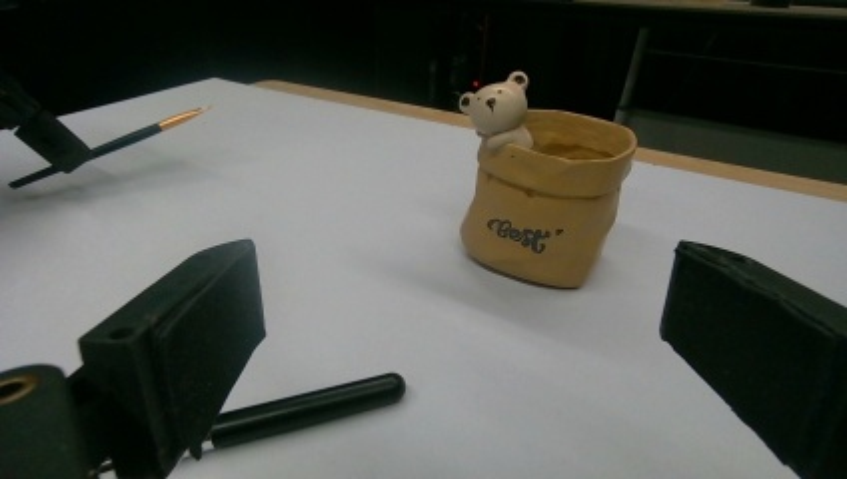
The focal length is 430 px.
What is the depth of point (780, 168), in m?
1.378
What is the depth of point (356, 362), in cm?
19.7
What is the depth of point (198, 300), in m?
0.067
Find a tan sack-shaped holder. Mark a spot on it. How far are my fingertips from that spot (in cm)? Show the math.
Where the fingertips would meet: pixel (456, 272), depth ≈ 11.2 cm
Tan sack-shaped holder: pixel (544, 196), depth ≈ 20.7 cm
Ahead = object depth - fingertip depth = 20.7 - 11.2 = 9.5 cm
Right of the fingertips ≈ 5.0 cm
Down from the fingertips ≈ -2.9 cm
Distance = √(ahead² + right² + down²) = √(9.5² + 5.0² + (-2.9)²) = 11.1 cm
